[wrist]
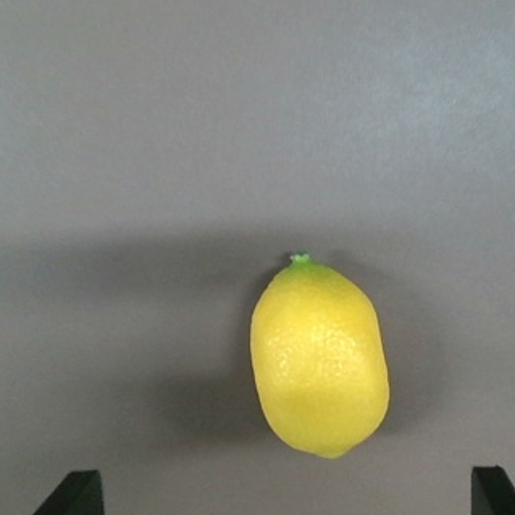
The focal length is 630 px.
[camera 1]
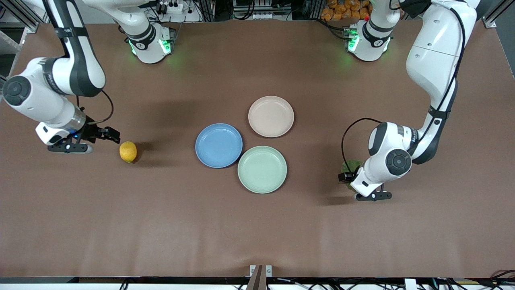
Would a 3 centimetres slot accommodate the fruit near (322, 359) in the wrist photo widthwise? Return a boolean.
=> False
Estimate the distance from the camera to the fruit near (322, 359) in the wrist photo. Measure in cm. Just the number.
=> 25.3
